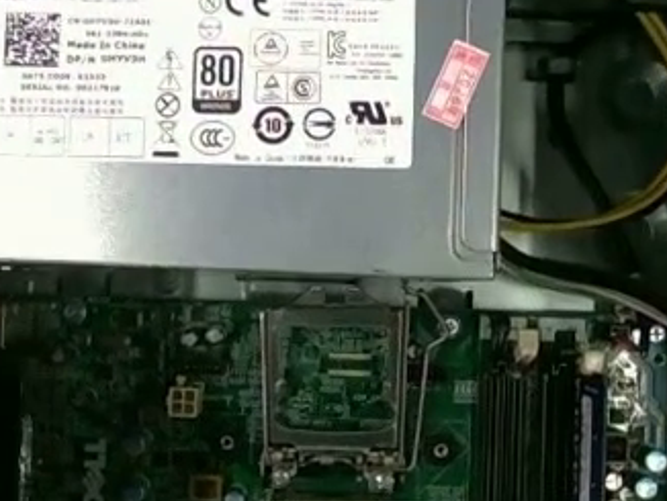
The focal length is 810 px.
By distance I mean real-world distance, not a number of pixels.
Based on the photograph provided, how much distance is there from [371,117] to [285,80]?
0.055ft

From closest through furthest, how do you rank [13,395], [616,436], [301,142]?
[301,142] → [13,395] → [616,436]

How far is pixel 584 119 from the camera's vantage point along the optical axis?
301 millimetres

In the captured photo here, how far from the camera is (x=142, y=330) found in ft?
0.936

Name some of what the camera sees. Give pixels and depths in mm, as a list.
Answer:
- open socket [334, 377]: 285 mm

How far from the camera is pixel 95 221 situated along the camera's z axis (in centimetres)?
14.5

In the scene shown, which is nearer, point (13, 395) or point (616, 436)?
point (13, 395)

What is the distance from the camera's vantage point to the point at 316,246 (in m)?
0.146

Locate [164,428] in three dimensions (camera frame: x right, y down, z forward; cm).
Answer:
(-6.0, 6.3, 28.3)

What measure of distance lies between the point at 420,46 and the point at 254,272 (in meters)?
0.051

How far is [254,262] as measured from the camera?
0.477 ft

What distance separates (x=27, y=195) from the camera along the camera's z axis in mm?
145

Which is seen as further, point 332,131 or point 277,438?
point 277,438

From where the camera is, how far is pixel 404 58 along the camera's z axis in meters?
0.147

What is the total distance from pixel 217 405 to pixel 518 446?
106 mm

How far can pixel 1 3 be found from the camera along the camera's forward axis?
0.479ft

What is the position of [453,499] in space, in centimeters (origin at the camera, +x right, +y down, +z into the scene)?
(4.2, 8.8, 28.3)

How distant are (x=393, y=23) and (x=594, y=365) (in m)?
0.160
